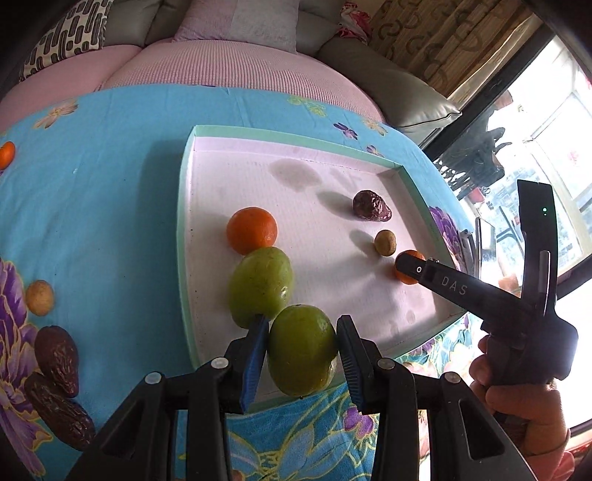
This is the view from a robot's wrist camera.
Is the green fruit at (259, 286) less wide than 1 inch?
No.
To get to the green fruit at (259, 286), does the tray at (307, 181) need to travel up or down in the frame?
down
Relative to the green fruit at (259, 286), is the tray at (307, 181) closer to or farther from the camera?
farther
Toward the tray at (307, 181): does the small orange at (251, 229) go closer to the camera or farther from the camera?
farther
